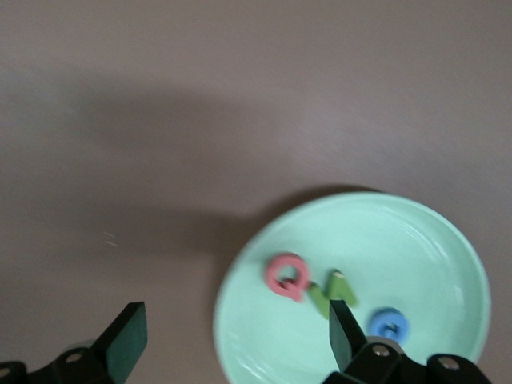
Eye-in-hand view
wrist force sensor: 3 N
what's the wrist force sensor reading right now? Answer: 3 N
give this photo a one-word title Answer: letters
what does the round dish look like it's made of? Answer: probably plastic
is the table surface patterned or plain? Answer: mostly plain
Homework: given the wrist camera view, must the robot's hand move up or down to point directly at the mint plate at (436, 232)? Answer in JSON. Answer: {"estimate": "up"}
